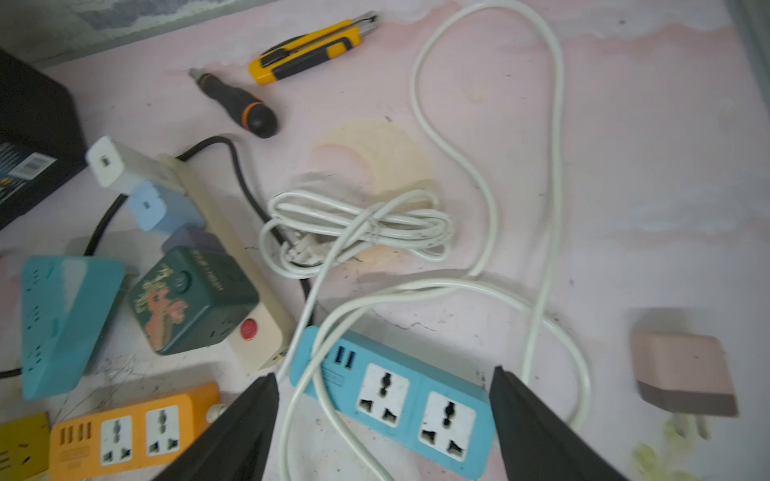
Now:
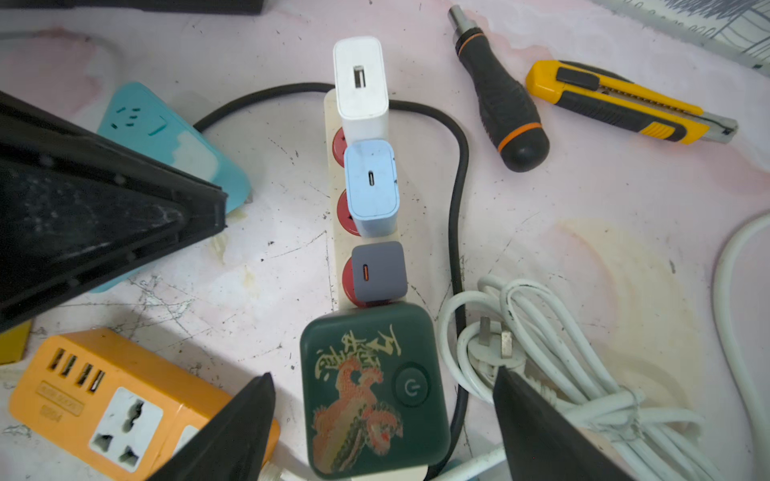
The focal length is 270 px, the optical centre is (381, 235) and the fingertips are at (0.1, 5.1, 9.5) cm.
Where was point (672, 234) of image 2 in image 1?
[380, 101]
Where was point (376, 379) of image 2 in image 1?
[166, 292]
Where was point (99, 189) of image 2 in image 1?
out of view
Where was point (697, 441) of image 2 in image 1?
[434, 204]
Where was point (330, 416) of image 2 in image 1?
[152, 324]
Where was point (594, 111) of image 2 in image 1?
[297, 67]
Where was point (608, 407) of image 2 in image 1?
[353, 225]
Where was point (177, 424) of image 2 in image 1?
[141, 416]
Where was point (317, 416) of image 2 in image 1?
[146, 328]
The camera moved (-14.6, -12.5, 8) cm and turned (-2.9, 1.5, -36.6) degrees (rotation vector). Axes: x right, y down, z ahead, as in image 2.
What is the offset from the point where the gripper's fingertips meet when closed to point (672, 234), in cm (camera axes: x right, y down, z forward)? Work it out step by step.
In image 1: (380, 101)
Lens distortion: small
Without the rotation = (380, 101) rotated by (2.9, -1.5, 36.6) degrees = (459, 109)
Shift in x = 459 - 672 = -213 px
Pixels from centre = 459 - 381 = 78 px
Depth = (focal length × move right - pixels from centre × move ahead) / shift = (270 × (-14.6) - 78 × 8) / (-213) = (-3942 - 624) / (-213) = -4566 / (-213) = 21.4 cm
Right of the camera ≈ 23.2 cm
Down from the camera ≈ 0.0 cm
From the fingertips = (right, down, depth) - fingertips = (23.2, 0.0, 21.4) - (0.1, 5.1, 9.5) = (23.1, -5.1, 11.9) cm
Between the fingers? no
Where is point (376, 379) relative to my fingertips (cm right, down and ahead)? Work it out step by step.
In image 1: (166, 292)
Lens distortion: small
Without the rotation = (166, 292) rotated by (2.9, -1.5, 36.6) degrees = (167, 135)
Shift in y = 135 - 379 = -244 px
Pixels from centre = 135 - 235 = -100 px
Depth = (focal length × move down - pixels from centre × move ahead) / shift = (270 × (-12.5) - (-100) × 8) / (-244) = (-3375 - (-800)) / (-244) = -2575 / (-244) = 10.6 cm
Right of the camera ≈ -0.2 cm
Down from the camera ≈ 5.3 cm
From the fingertips = (right, down, depth) - fingertips = (-0.2, 5.3, 10.6) - (0.1, 5.1, 9.5) = (-0.3, 0.2, 1.1) cm
Between the fingers? maybe
